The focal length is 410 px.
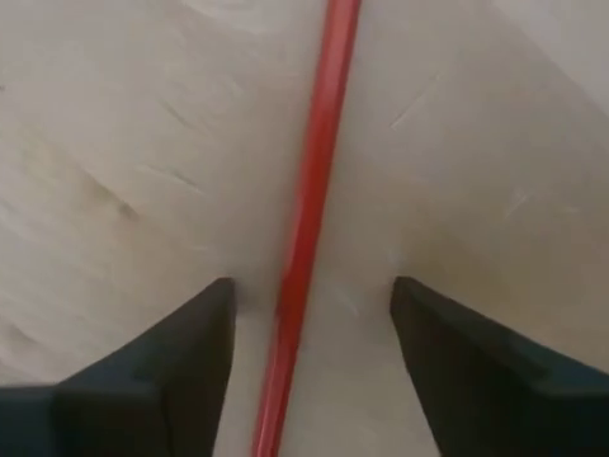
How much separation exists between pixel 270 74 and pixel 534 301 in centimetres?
8.5

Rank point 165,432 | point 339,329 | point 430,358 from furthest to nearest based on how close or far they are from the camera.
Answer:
point 339,329 > point 430,358 > point 165,432

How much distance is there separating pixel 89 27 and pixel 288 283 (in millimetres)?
73

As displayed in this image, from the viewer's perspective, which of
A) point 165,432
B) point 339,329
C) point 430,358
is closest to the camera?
point 165,432

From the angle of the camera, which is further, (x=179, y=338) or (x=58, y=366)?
(x=58, y=366)

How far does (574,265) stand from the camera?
104 mm

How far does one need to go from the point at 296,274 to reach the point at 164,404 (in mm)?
50

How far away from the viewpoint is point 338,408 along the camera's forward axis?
0.109 metres

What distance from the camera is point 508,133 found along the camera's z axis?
0.097 m

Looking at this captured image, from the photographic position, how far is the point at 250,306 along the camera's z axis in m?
0.102

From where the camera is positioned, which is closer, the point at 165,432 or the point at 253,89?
the point at 165,432

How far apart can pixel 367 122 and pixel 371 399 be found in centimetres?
7.0

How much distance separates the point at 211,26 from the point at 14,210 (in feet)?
0.206

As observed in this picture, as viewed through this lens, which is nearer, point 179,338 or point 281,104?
point 179,338

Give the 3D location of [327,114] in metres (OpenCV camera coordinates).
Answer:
(0.005, -0.025, 0.091)

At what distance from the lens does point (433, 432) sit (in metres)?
0.085

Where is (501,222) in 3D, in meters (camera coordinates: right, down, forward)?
(0.047, -0.001, 0.101)

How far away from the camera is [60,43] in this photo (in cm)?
8.7

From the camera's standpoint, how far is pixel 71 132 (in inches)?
3.58

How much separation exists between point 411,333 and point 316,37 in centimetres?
6.8

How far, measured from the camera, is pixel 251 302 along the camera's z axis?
0.102 metres

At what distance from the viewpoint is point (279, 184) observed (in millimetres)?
96

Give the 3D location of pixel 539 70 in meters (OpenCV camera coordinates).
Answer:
(0.053, -0.036, 0.094)
